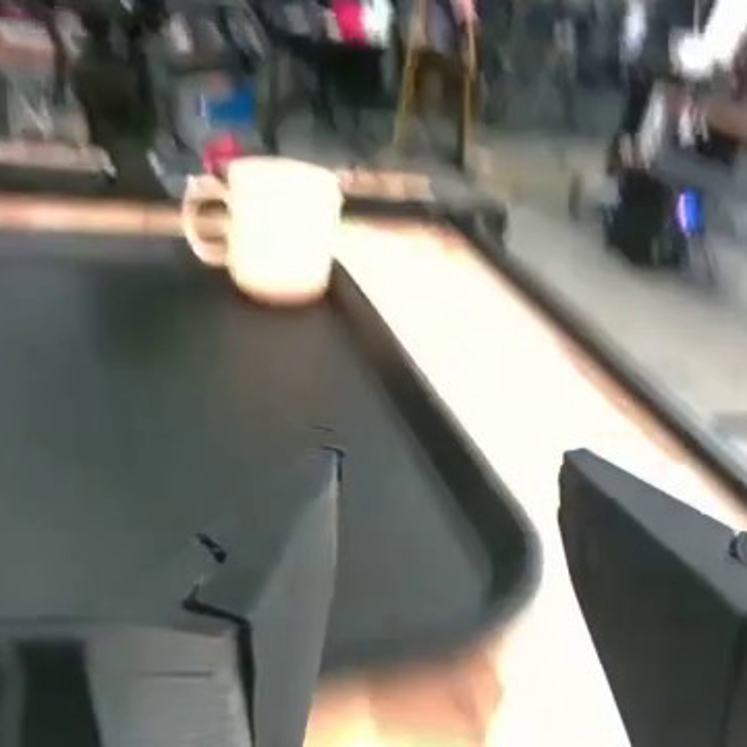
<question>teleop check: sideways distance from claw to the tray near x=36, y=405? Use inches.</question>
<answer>left 8.5in</answer>
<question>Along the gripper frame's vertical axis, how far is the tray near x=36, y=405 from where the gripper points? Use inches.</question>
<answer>down 3.9in</answer>
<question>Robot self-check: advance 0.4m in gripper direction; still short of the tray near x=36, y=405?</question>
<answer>no</answer>
